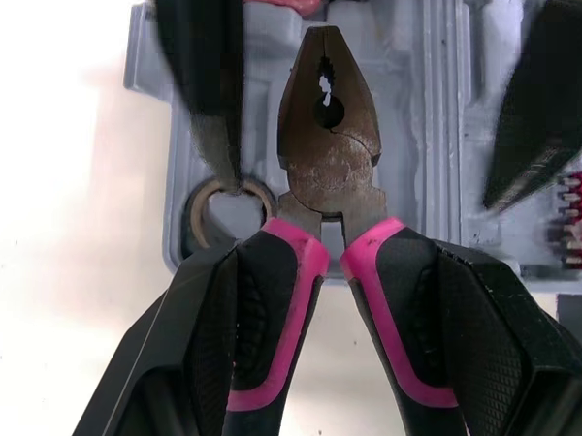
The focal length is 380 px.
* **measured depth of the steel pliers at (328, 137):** 10.8cm
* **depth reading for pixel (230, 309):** 8.3cm
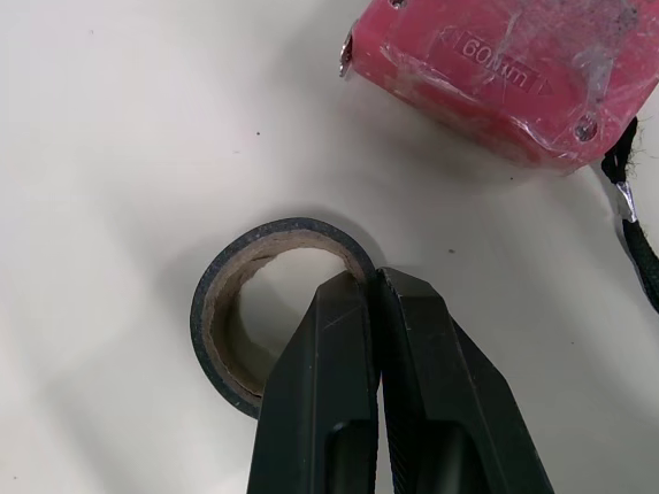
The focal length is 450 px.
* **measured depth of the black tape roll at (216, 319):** 9.7cm
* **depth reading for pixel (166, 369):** 9.9cm
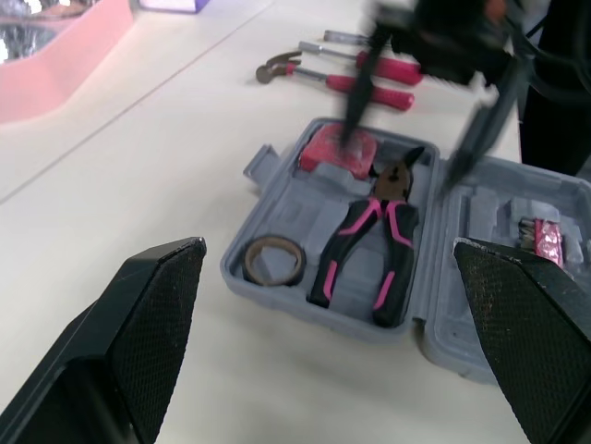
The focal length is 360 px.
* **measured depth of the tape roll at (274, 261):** 24.7cm
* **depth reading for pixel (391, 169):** 30.4cm
